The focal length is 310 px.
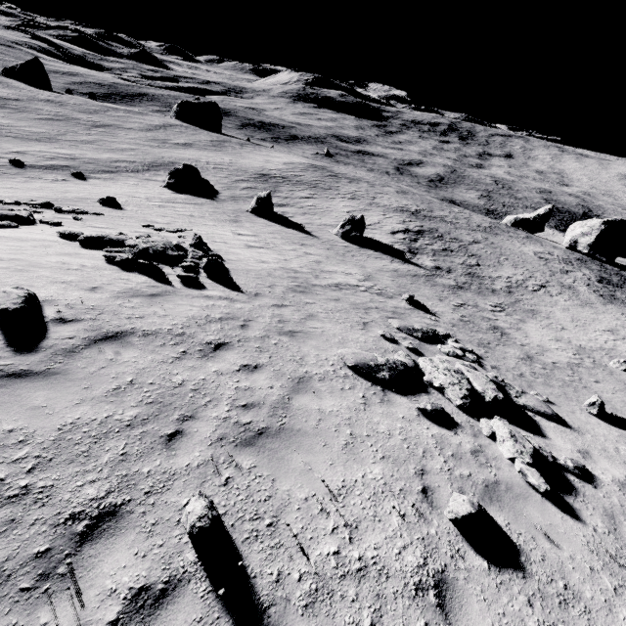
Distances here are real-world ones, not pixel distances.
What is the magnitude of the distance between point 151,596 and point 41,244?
12197mm

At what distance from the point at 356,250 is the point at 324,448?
21.6 meters

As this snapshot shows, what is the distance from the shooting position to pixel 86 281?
8.75m

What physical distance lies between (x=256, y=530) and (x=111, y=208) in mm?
24849

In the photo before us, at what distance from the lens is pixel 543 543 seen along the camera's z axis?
15.8ft

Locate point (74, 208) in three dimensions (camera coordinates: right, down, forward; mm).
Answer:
(-14815, -6479, 19469)

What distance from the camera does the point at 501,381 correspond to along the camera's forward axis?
970 cm

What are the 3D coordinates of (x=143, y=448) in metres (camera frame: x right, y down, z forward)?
(-2.46, 1.97, 4.54)

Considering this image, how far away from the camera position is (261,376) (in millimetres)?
6809

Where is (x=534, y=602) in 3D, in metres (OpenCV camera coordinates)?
(2.81, 3.67, 3.97)

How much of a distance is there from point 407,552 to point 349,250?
22.4 m

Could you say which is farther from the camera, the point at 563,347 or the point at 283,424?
the point at 563,347

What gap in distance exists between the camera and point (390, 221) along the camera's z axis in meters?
36.3

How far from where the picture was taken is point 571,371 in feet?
45.1

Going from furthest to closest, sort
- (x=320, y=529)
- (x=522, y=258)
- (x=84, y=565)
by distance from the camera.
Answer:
(x=522, y=258), (x=320, y=529), (x=84, y=565)

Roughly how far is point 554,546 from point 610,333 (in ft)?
77.3

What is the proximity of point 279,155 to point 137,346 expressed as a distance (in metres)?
66.6

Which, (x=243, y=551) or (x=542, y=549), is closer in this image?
(x=243, y=551)

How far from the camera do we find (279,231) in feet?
83.7

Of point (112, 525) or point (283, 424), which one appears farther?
point (283, 424)

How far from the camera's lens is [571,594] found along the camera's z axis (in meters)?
4.20

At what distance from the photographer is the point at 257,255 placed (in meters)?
17.2

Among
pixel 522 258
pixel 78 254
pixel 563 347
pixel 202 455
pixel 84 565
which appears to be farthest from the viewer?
pixel 522 258
